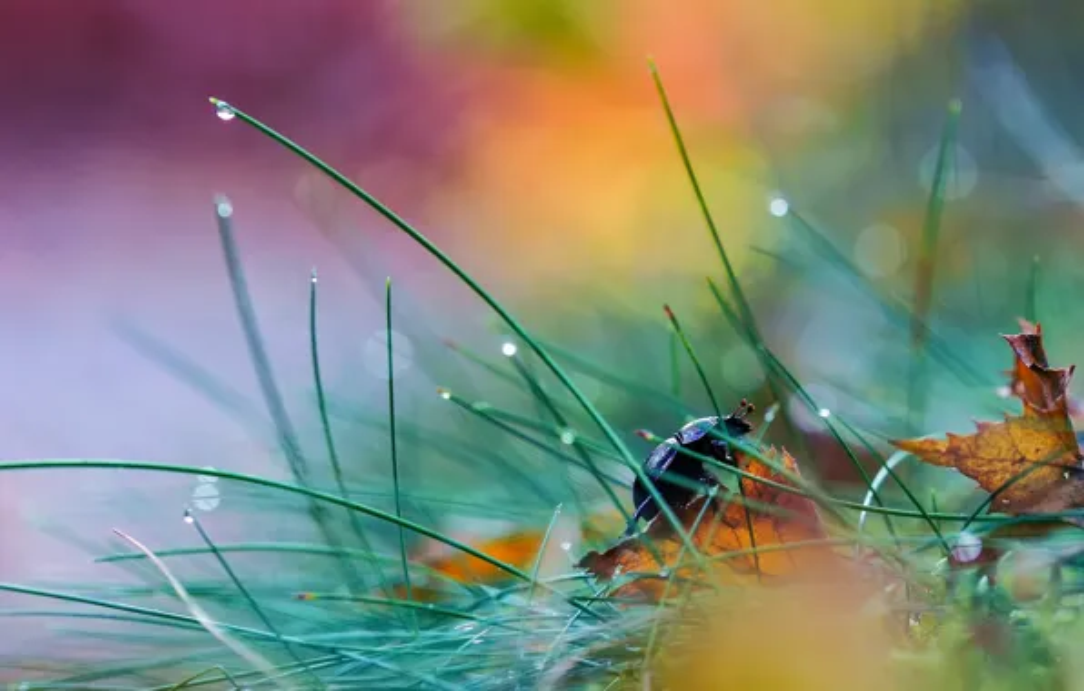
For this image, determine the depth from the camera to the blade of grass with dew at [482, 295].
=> It's 18.2 cm away.
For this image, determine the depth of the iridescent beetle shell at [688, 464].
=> It's 19.4 cm away.
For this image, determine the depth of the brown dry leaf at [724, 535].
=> It's 19.1 cm away.
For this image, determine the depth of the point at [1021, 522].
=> It's 18.2 cm away.
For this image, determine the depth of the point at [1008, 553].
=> It's 17.1 cm away.
